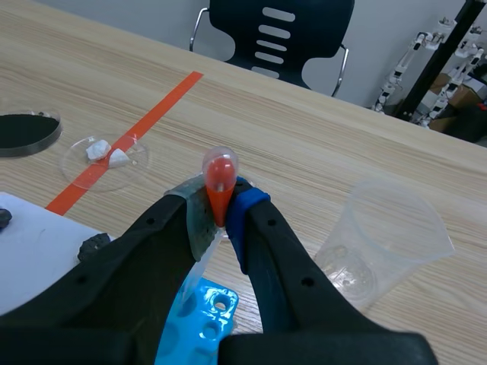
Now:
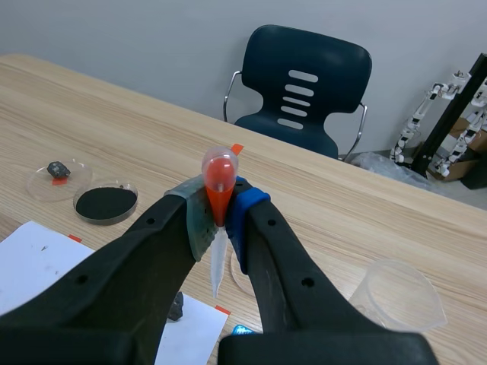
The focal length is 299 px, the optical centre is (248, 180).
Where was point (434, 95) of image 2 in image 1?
[417, 45]
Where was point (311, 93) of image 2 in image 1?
[288, 35]
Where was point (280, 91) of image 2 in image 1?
[253, 33]
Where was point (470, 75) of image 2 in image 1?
[456, 22]
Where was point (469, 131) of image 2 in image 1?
[451, 84]
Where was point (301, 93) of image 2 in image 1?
[277, 36]
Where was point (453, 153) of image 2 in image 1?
[434, 109]
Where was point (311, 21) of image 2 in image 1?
out of view
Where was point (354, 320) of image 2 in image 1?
on the gripper
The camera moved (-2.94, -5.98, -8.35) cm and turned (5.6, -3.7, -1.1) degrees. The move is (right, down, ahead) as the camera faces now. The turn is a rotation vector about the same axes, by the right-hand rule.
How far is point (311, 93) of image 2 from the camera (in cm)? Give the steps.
Same point in image 1: (288, 35)
Lens distortion: small
Corrected for the turn = (288, 35) rotated by (-5.6, 3.7, 1.1) degrees = (308, 69)
Disparity in y = 69 − 93 = -24 px
Pixels from centre = 69 − 180 = -111 px
Depth = (focal length × move down − pixels from centre × move ahead) ÷ disparity = (299 × (-5.98) − (-111) × (-8.35)) ÷ (-24) = (-1788.02 − 926.85) ÷ (-24) = -2714.87 ÷ (-24) = 113.1 cm
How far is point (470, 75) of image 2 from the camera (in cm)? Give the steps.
Same point in image 1: (456, 22)
Lens distortion: small
Corrected for the turn = (456, 22) rotated by (-5.6, 3.7, 1.1) degrees = (478, 55)
Disparity in y = 55 − 75 = -20 px
Pixels from centre = 55 − 180 = -125 px
Depth = (focal length × move down − pixels from centre × move ahead) ÷ disparity = (299 × (-5.98) − (-125) × (-8.35)) ÷ (-20) = (-1788.02 − 1043.75) ÷ (-20) = -2831.77 ÷ (-20) = 141.6 cm
